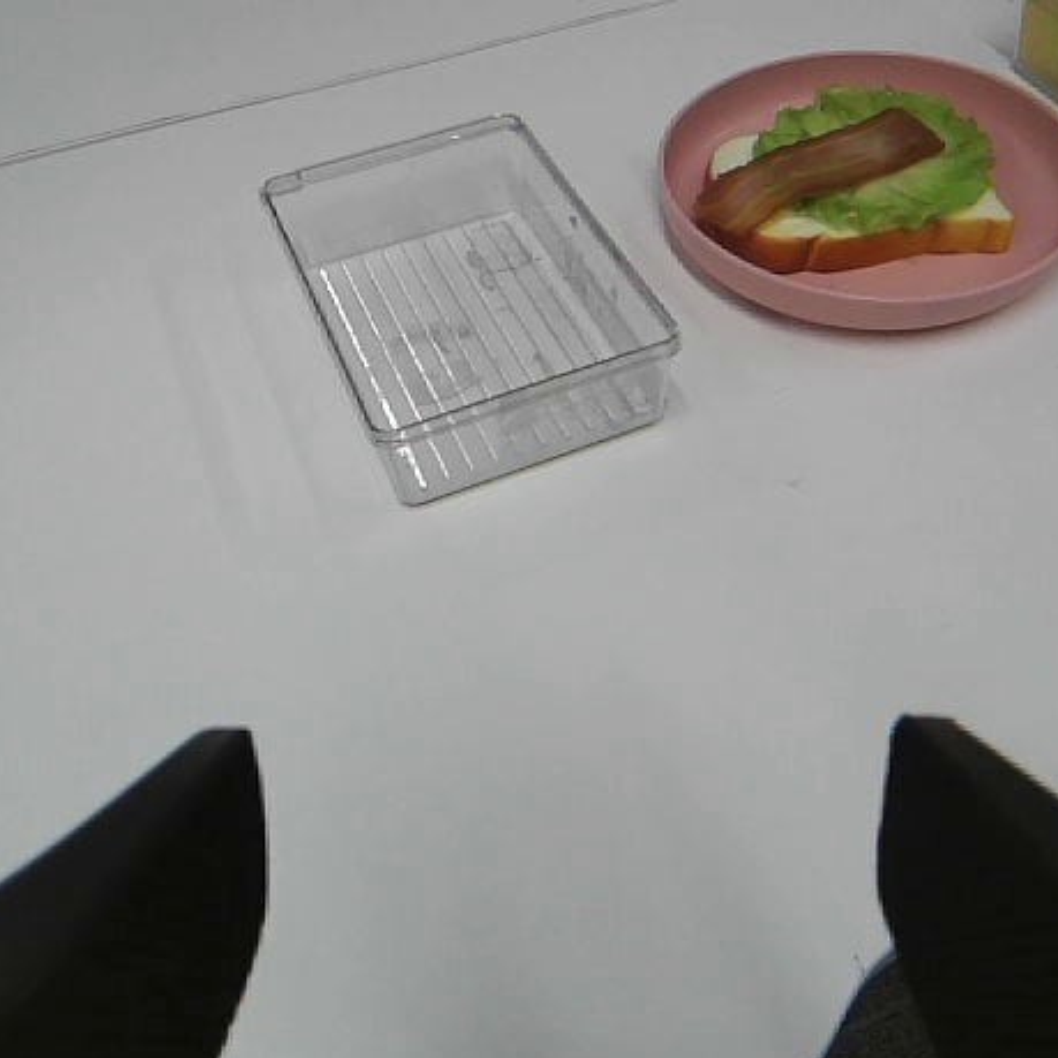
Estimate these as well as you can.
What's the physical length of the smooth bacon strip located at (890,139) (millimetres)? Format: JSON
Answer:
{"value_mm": 125}
